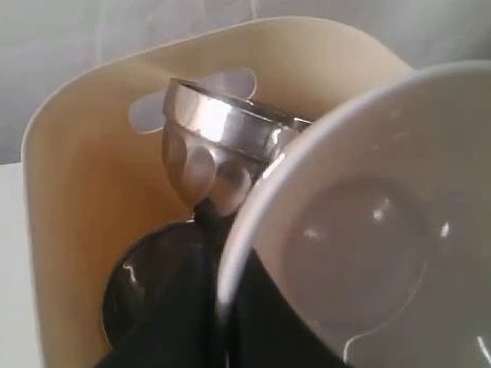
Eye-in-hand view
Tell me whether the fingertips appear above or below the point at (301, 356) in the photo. above
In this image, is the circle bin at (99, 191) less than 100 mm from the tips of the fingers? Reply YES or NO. NO
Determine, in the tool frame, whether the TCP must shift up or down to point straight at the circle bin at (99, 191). down
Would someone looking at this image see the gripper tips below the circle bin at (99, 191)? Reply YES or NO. YES
